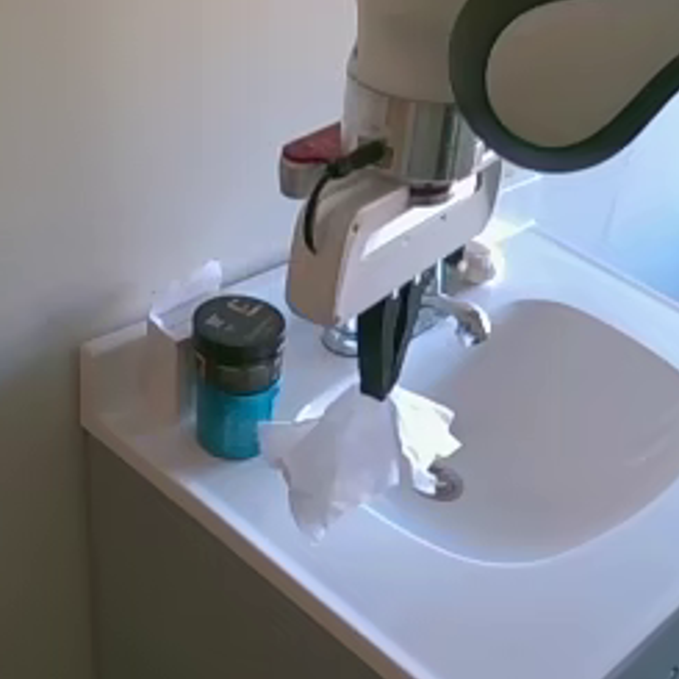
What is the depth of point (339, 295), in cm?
64.3
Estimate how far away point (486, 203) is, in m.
0.759
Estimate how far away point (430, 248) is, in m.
0.717
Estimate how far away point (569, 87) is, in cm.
50.2
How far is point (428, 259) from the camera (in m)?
0.721
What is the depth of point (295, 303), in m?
0.655
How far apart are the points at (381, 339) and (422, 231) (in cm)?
8.0
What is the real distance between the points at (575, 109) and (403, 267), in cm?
20.4
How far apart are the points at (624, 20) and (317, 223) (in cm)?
19.9
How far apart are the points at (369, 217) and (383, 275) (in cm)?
5.3
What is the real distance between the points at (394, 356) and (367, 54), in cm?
20.8
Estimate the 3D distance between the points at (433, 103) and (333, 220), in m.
0.088
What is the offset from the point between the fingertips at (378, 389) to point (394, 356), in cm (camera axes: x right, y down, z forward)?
1.1, -2.0, -2.6
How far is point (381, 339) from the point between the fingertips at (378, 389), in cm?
5.4
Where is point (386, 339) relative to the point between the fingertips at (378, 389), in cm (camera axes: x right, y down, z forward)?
0.5, -2.9, -4.8
